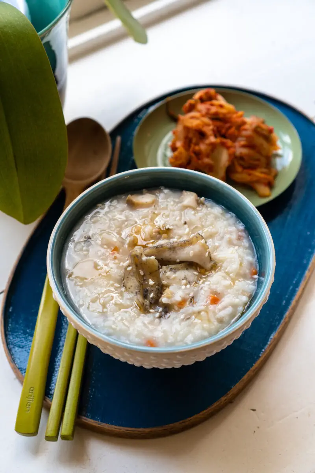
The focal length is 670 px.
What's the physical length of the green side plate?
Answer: 125 mm
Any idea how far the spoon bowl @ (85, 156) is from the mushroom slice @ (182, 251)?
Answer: 147 mm
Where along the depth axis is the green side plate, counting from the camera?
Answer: 531 mm
